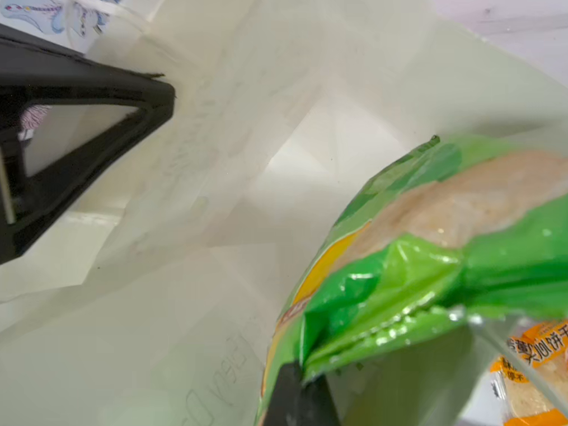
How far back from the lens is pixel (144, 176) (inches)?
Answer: 7.5 inches
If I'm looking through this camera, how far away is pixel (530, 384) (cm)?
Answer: 30.9 centimetres
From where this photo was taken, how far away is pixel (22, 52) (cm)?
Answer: 11.3 centimetres
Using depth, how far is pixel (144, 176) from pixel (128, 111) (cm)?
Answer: 4.4 centimetres
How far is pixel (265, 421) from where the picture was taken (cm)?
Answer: 7.7 centimetres
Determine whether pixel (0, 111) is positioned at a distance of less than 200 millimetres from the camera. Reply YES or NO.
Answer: YES
